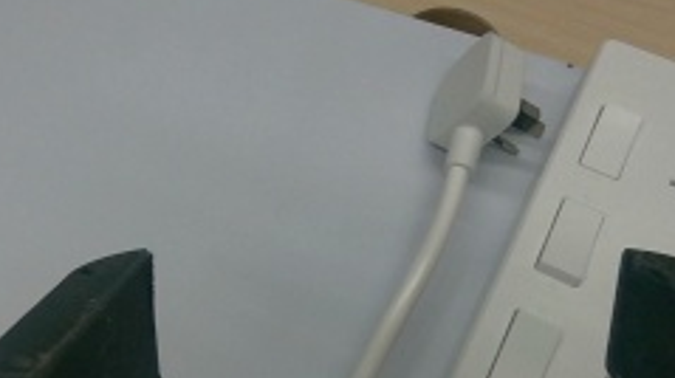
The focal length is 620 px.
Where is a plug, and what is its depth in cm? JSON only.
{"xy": [478, 94], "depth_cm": 20.8}
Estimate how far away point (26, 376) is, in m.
0.06
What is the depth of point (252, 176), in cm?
23.2
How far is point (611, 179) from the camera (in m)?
0.20
